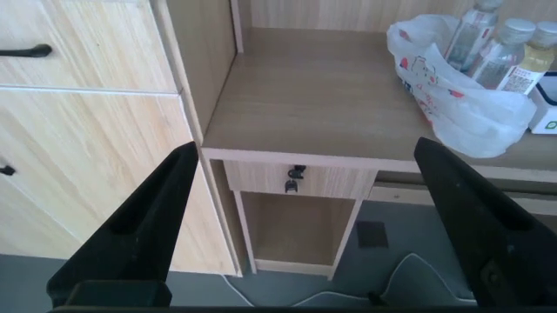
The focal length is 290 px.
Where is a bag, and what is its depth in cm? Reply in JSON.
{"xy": [479, 116], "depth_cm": 41.9}
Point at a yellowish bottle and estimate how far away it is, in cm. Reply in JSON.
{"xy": [525, 75], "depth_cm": 43.6}
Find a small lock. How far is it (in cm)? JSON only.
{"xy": [291, 186], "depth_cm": 53.3}
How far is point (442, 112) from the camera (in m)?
0.460
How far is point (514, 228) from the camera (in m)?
0.083
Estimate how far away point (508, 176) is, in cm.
46.6
